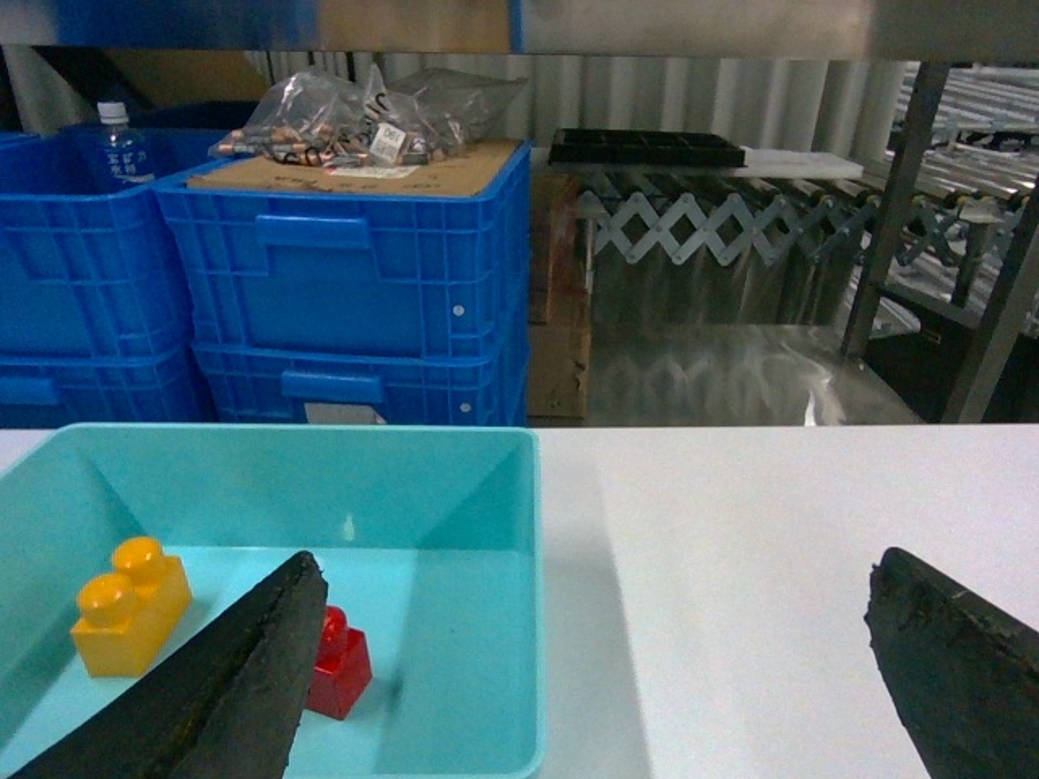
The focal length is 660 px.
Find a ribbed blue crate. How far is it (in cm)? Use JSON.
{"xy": [341, 275], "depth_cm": 61.5}
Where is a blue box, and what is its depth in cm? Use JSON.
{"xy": [419, 520], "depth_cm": 45.4}
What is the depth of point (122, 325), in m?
0.622
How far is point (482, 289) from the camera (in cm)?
62.4
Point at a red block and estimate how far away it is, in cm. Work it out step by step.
Location: (341, 677)
Endpoints: (333, 716), (352, 629)
Size in pixels = sqrt((352 - 333)^2 + (716 - 629)^2) = 89 px
True size: about 4.6 cm
Depth = focal length * true size / size in pixels = 660 * 4.6 / 89 = 34.1 cm
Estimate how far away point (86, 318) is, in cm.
61.6
